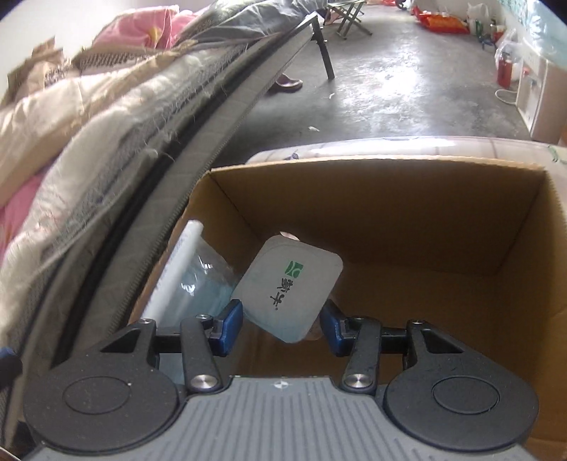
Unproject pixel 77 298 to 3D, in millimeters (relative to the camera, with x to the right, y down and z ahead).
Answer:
(-385, 105, 382)

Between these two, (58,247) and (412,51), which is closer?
(58,247)

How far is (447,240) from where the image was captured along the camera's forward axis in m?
0.15

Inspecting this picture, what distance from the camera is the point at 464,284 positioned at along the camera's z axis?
0.552ft

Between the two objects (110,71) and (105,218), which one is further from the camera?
(110,71)

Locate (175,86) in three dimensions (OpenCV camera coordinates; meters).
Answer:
(-0.202, -0.294, 0.407)

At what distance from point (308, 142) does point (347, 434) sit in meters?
1.02

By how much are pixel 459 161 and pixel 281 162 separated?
0.10 m

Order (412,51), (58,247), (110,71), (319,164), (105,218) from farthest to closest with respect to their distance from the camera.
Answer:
(412,51)
(110,71)
(105,218)
(58,247)
(319,164)

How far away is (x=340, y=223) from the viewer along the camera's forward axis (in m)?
0.17

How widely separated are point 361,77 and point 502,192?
132.8cm

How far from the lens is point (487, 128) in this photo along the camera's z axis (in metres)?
0.71

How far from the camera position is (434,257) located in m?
0.17

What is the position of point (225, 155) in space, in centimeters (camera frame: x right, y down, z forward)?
(-24.9, -37.9, 109.6)

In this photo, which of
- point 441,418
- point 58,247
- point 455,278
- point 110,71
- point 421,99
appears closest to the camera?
point 441,418

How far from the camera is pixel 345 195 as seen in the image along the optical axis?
149 mm

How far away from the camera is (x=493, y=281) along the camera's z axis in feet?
0.51

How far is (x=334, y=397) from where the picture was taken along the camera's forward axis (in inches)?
2.04

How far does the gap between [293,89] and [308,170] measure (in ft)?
4.32

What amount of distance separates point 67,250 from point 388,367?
42.9 cm

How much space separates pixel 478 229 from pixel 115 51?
2.813 feet

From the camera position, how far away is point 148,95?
1.224 ft

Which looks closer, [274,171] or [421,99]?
[274,171]
